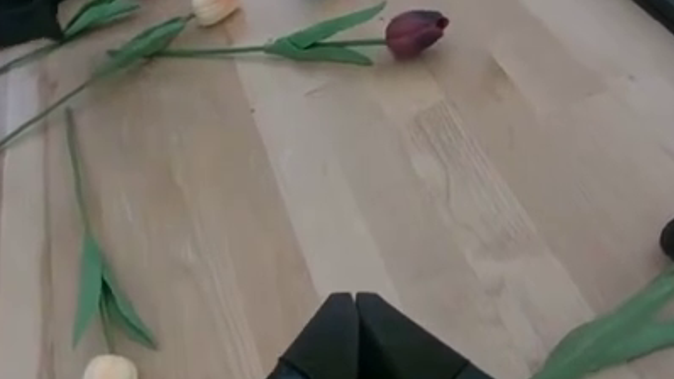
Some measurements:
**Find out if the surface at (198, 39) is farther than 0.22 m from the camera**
yes

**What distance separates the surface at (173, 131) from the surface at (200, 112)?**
approx. 0.028 m

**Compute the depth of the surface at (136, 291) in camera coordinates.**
approx. 0.378 m

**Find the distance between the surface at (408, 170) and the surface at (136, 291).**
approx. 0.211 m

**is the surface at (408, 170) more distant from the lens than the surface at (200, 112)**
no

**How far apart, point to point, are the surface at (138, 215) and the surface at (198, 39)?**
approx. 0.200 m

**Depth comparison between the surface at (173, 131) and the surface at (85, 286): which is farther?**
the surface at (173, 131)

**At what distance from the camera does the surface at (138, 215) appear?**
approx. 0.418 m

